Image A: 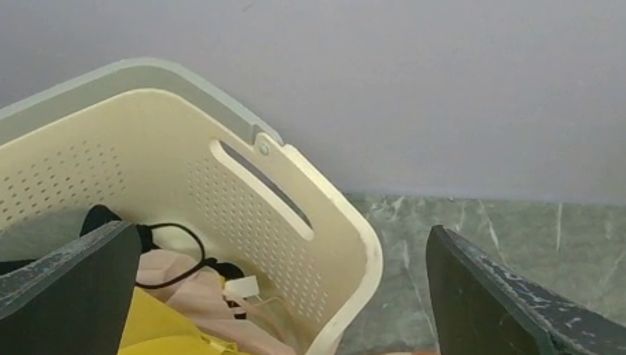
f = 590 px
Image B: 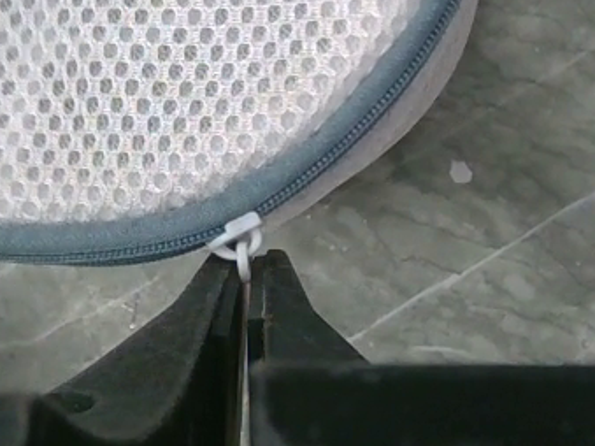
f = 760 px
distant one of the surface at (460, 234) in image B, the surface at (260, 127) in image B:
The surface at (460, 234) in image B.
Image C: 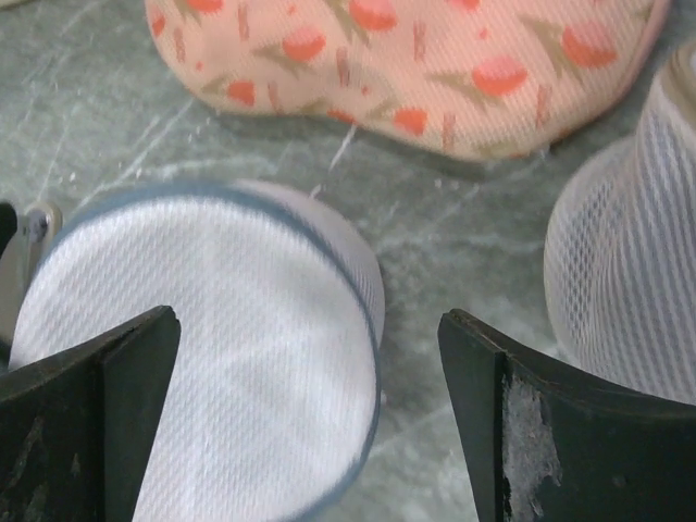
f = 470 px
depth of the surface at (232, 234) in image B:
0.126 metres.
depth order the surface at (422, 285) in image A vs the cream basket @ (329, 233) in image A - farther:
The surface at (422, 285) in image A.
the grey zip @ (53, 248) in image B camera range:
0.131 metres.
